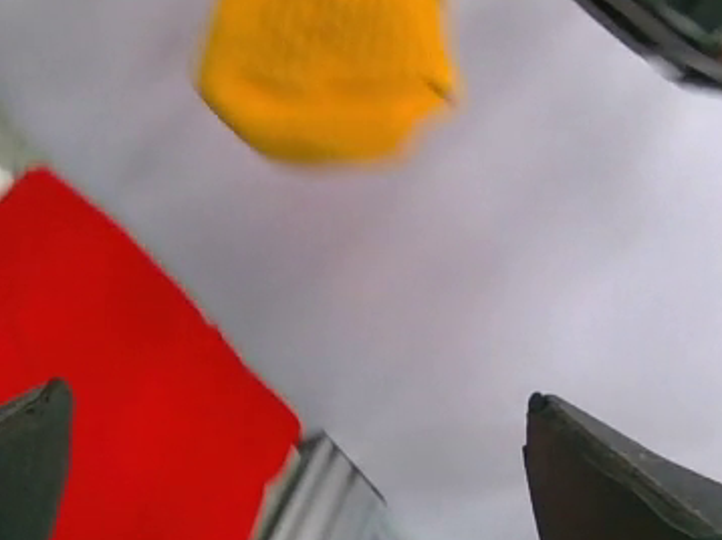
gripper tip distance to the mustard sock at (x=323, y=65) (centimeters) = 9
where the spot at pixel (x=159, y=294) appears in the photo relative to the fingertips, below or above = above
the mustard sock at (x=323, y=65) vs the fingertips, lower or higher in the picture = higher
